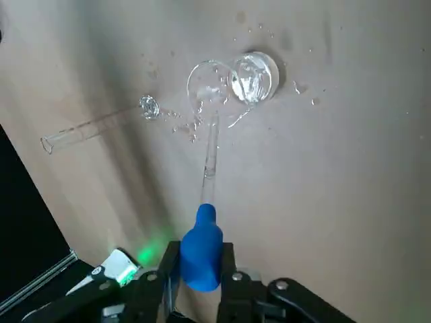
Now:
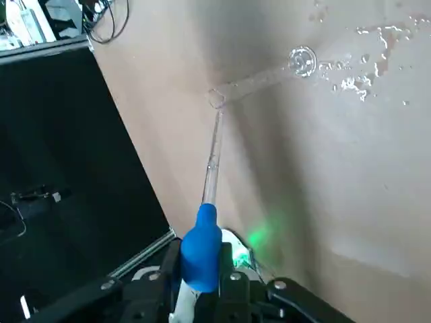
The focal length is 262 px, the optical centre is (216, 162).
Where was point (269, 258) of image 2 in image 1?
hidden
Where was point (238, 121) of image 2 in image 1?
[112, 150]
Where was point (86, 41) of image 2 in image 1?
out of view
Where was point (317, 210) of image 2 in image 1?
[180, 229]
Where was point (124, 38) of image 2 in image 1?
[2, 59]
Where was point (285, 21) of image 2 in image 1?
[133, 73]
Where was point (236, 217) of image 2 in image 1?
[124, 237]
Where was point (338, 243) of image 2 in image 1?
hidden
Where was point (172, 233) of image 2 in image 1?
[73, 255]
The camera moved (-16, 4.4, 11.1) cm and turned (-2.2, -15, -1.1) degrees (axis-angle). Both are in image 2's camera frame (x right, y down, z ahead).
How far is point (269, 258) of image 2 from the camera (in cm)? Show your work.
In image 1: hidden, so can't triangulate
Depth by eye ~ 92.2 cm
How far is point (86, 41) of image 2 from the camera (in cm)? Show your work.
In image 1: out of view, so can't triangulate
Depth by eye ~ 126.1 cm
